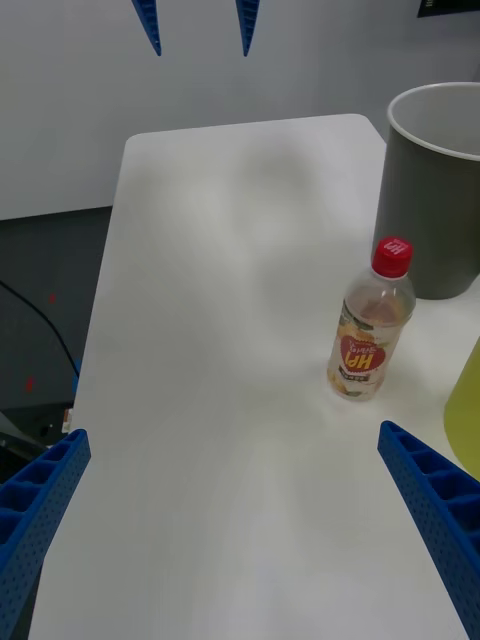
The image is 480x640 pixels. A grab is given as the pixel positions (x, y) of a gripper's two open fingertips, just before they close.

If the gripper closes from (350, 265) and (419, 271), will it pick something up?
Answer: Yes

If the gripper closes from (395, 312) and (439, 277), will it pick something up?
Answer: No

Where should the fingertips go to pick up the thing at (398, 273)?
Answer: [[345, 278], [430, 279]]

